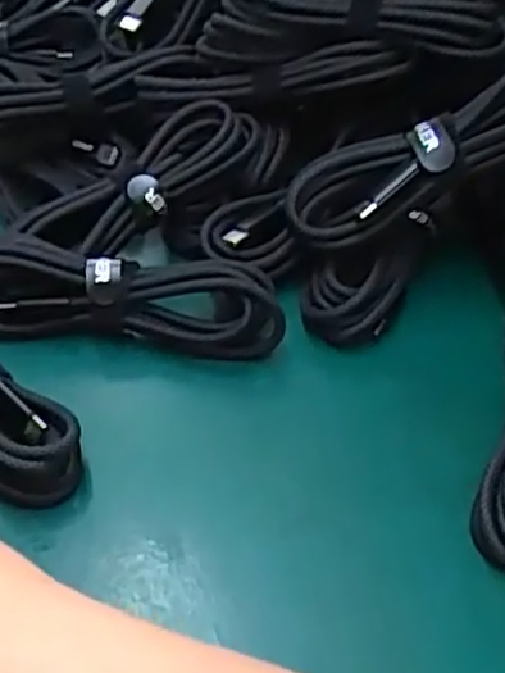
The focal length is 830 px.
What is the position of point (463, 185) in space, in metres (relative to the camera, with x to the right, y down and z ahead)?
(0.076, -0.054, 0.302)

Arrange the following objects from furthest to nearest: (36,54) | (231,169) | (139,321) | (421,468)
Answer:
1. (36,54)
2. (231,169)
3. (139,321)
4. (421,468)

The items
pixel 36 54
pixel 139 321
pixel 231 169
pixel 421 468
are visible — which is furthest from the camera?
pixel 36 54

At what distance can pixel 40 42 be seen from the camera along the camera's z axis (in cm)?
42.7

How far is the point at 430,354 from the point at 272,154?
0.105 metres

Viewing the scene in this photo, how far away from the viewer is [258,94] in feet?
1.141

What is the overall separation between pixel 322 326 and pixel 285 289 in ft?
0.099

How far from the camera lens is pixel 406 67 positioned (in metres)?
0.340

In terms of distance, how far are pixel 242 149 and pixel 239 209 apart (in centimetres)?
2.6

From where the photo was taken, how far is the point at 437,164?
297mm

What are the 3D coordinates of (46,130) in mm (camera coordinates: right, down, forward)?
(-85, -85, 357)

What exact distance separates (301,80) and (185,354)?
4.90 inches

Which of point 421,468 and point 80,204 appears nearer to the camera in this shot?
point 421,468

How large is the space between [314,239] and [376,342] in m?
0.045

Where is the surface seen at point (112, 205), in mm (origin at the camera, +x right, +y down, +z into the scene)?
(-53, -49, 323)

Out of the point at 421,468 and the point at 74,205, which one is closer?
the point at 421,468

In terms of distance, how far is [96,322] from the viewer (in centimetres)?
30.8

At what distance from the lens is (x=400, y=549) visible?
261mm

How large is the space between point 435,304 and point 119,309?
0.120 metres

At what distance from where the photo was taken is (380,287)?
1.012 feet

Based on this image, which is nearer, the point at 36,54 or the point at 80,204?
the point at 80,204

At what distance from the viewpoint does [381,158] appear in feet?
1.005

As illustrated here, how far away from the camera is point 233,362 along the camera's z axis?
307 mm
